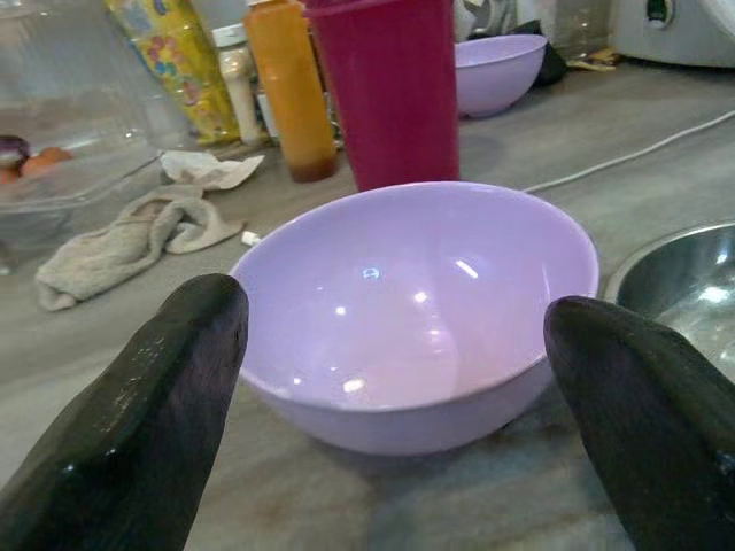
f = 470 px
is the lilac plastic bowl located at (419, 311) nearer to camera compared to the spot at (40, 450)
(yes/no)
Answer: No.
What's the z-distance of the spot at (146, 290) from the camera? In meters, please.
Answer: 0.320m from the camera.
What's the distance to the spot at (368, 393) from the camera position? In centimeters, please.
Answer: It's roughly 19.1cm from the lens.
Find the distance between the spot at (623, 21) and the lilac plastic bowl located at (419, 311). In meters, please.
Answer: It comes to 0.527m.
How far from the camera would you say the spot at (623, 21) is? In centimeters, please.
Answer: Looks like 54.0cm.
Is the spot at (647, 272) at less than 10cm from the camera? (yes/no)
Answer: No.
